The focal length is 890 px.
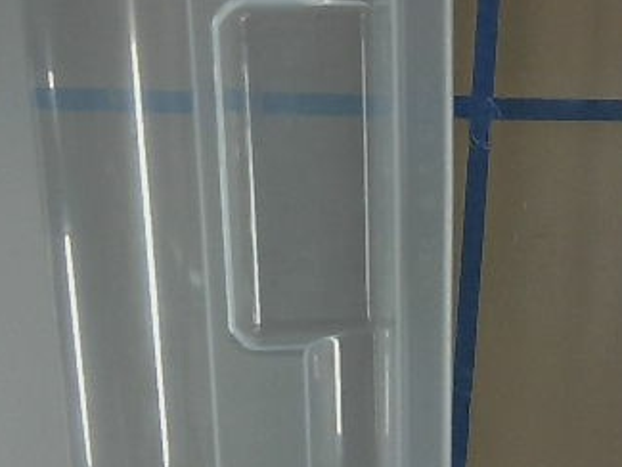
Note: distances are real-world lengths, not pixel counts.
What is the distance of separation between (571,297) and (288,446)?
15.6cm

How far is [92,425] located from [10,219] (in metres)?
0.11

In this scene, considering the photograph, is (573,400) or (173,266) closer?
(173,266)

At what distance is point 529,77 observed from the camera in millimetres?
398

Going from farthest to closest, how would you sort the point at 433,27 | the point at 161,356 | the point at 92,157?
the point at 161,356 → the point at 92,157 → the point at 433,27

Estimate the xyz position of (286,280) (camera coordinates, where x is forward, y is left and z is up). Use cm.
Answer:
(41.7, 1.1, -2.2)

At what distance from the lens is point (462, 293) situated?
1.393 ft

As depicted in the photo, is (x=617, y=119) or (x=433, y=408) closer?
(x=433, y=408)

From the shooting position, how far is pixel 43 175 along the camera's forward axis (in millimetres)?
397

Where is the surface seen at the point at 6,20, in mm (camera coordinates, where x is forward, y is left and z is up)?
(379, 129, 90)

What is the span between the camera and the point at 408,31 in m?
0.22

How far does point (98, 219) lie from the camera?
0.40 m

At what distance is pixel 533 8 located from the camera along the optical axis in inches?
15.37

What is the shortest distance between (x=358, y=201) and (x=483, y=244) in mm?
63

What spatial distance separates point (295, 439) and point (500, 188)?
0.16 metres

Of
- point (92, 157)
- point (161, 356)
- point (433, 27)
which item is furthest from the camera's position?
point (161, 356)

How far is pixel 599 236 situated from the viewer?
0.42m

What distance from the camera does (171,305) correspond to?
1.368 feet

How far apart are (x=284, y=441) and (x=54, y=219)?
0.15 meters

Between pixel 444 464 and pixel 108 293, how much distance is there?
0.22m

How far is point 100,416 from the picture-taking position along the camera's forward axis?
42.9 cm

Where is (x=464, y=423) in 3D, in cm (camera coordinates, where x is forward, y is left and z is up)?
(44.3, -7.6, -9.4)
